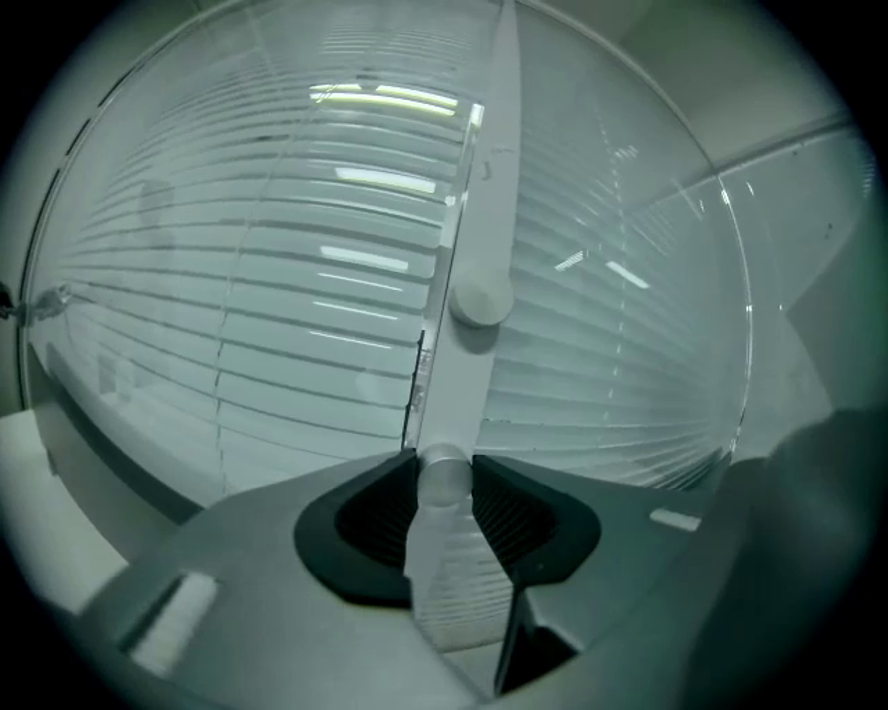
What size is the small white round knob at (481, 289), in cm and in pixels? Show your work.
Real span ≈ 3.0 cm
Edge pixels: (481, 268), (481, 326)
Span in pixels = 326 - 268 = 58 px
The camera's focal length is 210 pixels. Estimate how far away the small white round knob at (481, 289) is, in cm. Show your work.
Distance = focal length × real span / span in pixels = 210 × 3.0 / 58 = 10.9 cm
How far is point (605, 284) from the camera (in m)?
0.16
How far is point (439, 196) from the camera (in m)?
0.12
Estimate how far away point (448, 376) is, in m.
0.11
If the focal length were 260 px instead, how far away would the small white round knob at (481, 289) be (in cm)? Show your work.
Distance = focal length × real span / span in pixels = 260 × 3.0 / 58 = 13.4 cm
